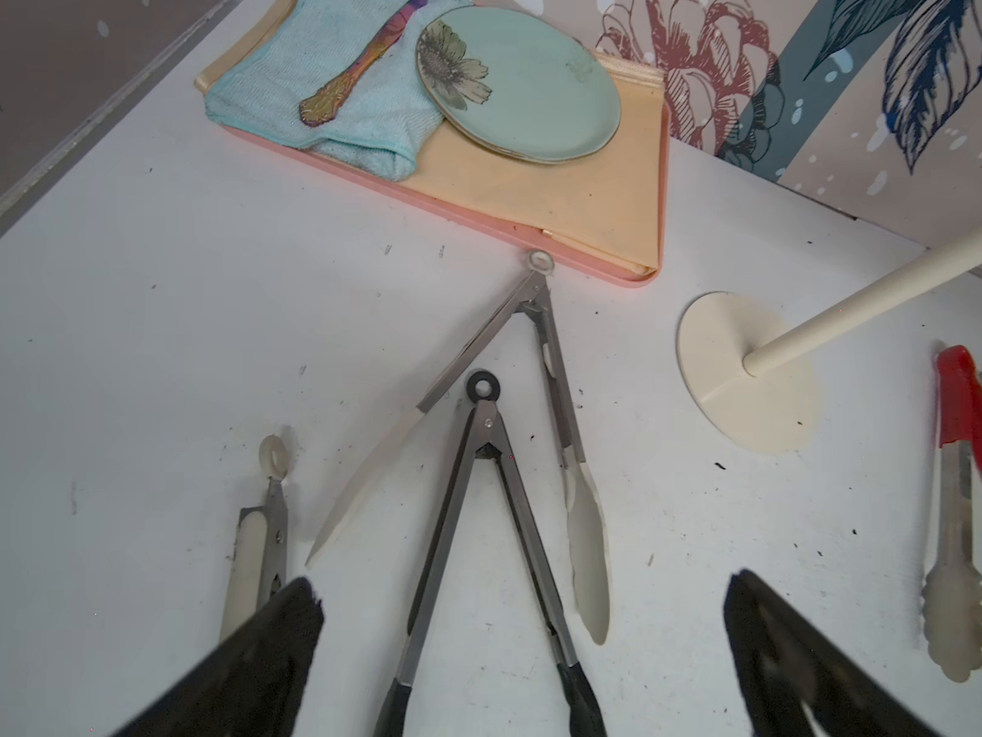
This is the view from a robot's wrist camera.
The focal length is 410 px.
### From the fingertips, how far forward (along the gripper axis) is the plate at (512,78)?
Around 42.0 cm to go.

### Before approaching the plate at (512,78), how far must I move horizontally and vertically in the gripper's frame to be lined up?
Shift 0.3 cm to the left and 13.6 cm up.

